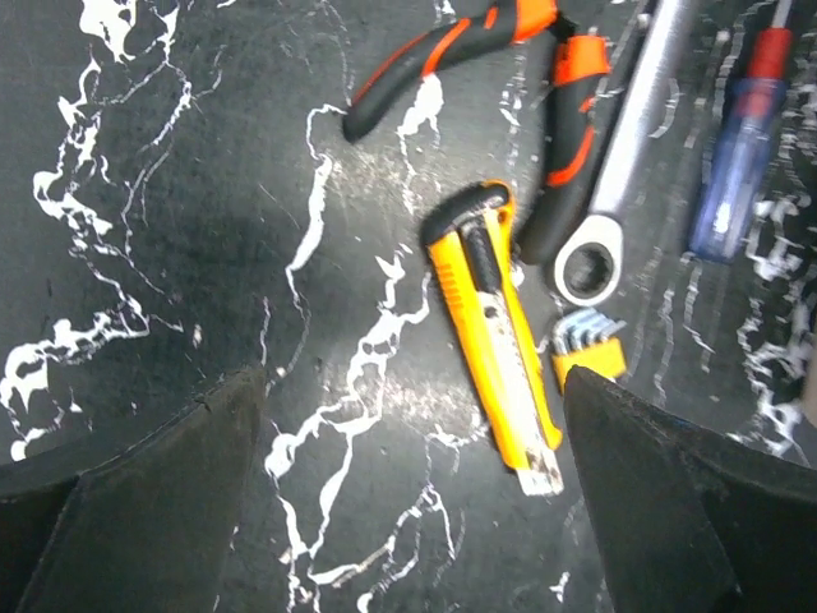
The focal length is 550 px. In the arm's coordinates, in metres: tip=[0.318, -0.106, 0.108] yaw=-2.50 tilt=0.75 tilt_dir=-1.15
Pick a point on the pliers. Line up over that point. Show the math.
Pliers: at (455, 45)
Where the gripper would land: (371, 321)
Offset right in the picture ≈ 0.031 m
Offset up in the picture ≈ 0.109 m
Picture right, in the arm's axes = (cos(yaw), sin(yaw)) = (cos(-2.50), sin(-2.50)) = (-0.801, -0.598)
Picture up, in the arm's axes = (-sin(yaw), cos(yaw)) = (0.598, -0.801)
Move = offset right × picture right + offset up × picture up = 0.031 × (-0.801, -0.598) + 0.109 × (0.598, -0.801) = (0.040, -0.106) m
Goal = tip + move = (0.318, -0.106) + (0.040, -0.106) = (0.358, -0.212) m
Length of the move = √(0.040² + (-0.106)²) = 0.113 m
Lined up already (within 0.02 m)? 0.113 ≥ 0.02, so no
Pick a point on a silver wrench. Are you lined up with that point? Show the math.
Silver wrench: at (594, 243)
Where the gripper would land: (371, 321)
Offset right in the picture ≈ 0.097 m
Offset up in the picture ≈ 0.033 m
Picture right, in the arm's axes = (cos(yaw), sin(yaw)) = (cos(-2.50), sin(-2.50)) = (-0.801, -0.598)
Picture up, in the arm's axes = (-sin(yaw), cos(yaw)) = (0.598, -0.801)
Move = offset right × picture right + offset up × picture up = 0.097 × (-0.801, -0.598) + 0.033 × (0.598, -0.801) = (-0.058, -0.084) m
Goal = tip + move = (0.318, -0.106) + (-0.058, -0.084) = (0.260, -0.190) m
Length of the move = √((-0.058)² + (-0.084)²) = 0.102 m
Lined up (within 0.02 m)? 0.102 ≥ 0.02, so no
